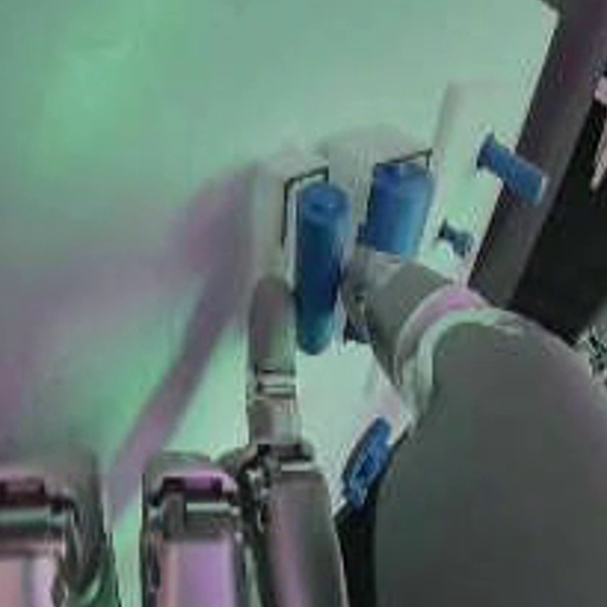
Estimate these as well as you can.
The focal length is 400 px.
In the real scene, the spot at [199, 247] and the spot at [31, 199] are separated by five centimetres, point to point.
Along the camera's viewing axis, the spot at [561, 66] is thirty-two centimetres out.
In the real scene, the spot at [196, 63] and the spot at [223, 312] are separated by seven centimetres, point to point.
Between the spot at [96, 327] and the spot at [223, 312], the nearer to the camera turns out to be the spot at [96, 327].
